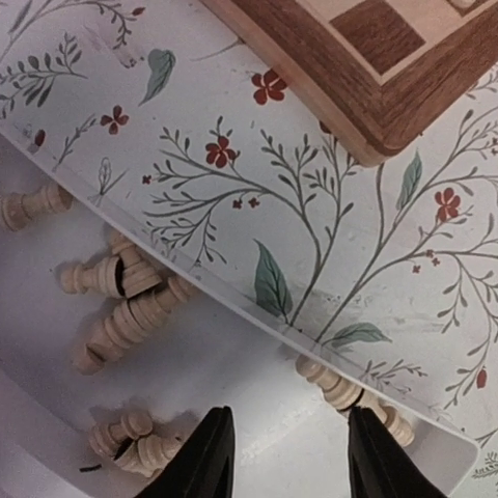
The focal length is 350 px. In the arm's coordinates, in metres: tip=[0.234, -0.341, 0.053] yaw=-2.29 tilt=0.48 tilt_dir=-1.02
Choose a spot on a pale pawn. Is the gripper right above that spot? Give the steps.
Pale pawn: pixel (18, 210)
Where the gripper would land: (275, 371)
Gap right in the image ~ -0.110 m
Gap up in the image ~ 0.068 m
Image right, in the arm's axes = (cos(yaw), sin(yaw)) = (cos(-2.29), sin(-2.29)) = (-0.659, -0.752)
Image up, in the arm's axes = (-sin(yaw), cos(yaw)) = (0.752, -0.659)
Move = gap right * image right + gap up * image up = -0.110 * (-0.659, -0.752) + 0.068 * (0.752, -0.659) = (0.124, 0.038) m
New position = tip + move = (0.234, -0.341) + (0.124, 0.038) = (0.358, -0.303) m
Length of the move = sqrt(0.124**2 + 0.038**2) = 0.130 m
Lined up (within 0.02 m)? 0.130 >= 0.02, so no
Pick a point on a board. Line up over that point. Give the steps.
Board: pixel (378, 66)
Where the gripper would land: (275, 371)
Gap right in the image ~ 0.038 m
Gap up in the image ~ 0.121 m
Image right, in the arm's axes = (cos(yaw), sin(yaw)) = (cos(-2.29), sin(-2.29)) = (-0.659, -0.752)
Image up, in the arm's axes = (-sin(yaw), cos(yaw)) = (0.752, -0.659)
Move = gap right * image right + gap up * image up = 0.038 * (-0.659, -0.752) + 0.121 * (0.752, -0.659) = (0.066, -0.108) m
New position = tip + move = (0.234, -0.341) + (0.066, -0.108) = (0.300, -0.449) m
Length of the move = sqrt(0.066**2 + (-0.108)**2) = 0.127 m
Lined up to begin with (within 0.02 m)? 0.127 >= 0.02, so no
